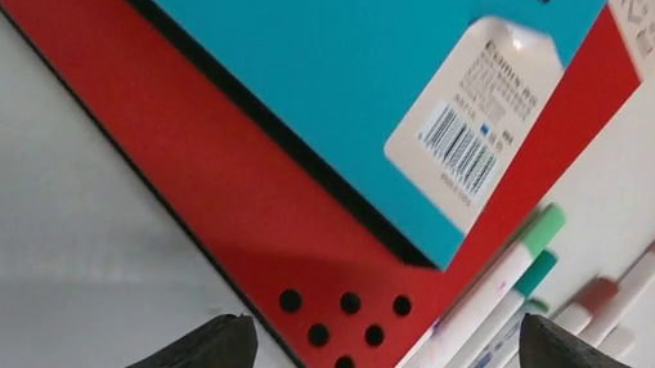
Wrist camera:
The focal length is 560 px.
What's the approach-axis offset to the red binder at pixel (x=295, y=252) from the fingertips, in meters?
It's 0.031 m.

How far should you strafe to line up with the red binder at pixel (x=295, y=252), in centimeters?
Just about 2.8 cm to the left.

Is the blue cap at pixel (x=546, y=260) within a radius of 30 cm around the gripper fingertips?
Yes.

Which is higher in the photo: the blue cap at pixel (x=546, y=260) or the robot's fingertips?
The blue cap at pixel (x=546, y=260) is higher in the photo.

